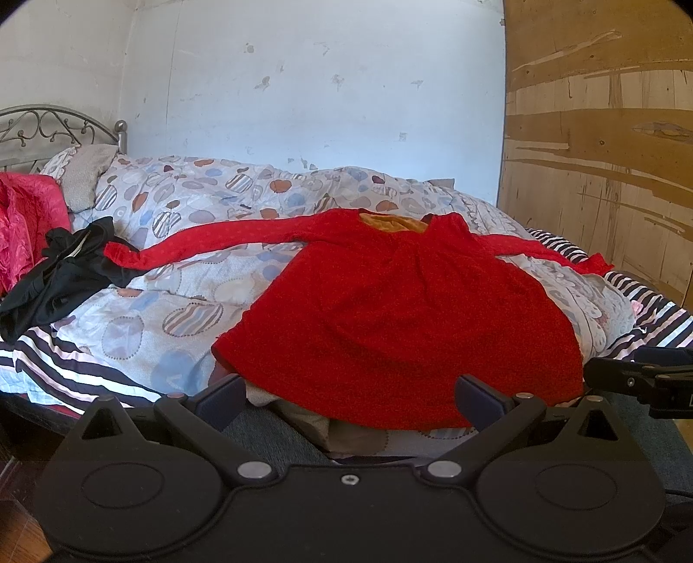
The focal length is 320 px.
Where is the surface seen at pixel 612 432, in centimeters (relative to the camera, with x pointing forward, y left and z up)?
(6.2, -7.3, -3.7)

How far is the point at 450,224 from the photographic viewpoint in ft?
2.33

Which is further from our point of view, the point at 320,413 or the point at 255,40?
the point at 255,40

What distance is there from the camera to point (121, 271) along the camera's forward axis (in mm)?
477

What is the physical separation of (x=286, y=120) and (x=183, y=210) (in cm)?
118.4

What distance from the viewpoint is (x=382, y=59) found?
4.657 ft

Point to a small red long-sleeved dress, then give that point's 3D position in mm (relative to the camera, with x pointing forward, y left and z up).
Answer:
[403,312], at (367, -61, -15)

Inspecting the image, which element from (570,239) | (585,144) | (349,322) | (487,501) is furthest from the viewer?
(570,239)

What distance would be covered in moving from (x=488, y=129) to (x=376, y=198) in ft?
4.07

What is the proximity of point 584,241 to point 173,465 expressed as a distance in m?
1.37

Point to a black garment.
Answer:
(65, 277)

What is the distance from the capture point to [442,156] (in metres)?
1.65

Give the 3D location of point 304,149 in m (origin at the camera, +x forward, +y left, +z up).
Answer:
(1.622, 0.249, 0.813)

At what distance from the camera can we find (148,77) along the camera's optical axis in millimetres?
1340

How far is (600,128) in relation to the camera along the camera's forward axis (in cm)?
81.5

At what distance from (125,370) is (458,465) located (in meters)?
0.39

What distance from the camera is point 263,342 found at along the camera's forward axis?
0.30 m

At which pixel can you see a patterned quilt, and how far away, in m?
(182, 312), 0.379 m

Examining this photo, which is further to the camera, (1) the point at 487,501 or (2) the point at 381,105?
(2) the point at 381,105

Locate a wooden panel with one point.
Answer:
(607, 152)

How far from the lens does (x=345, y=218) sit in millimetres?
701
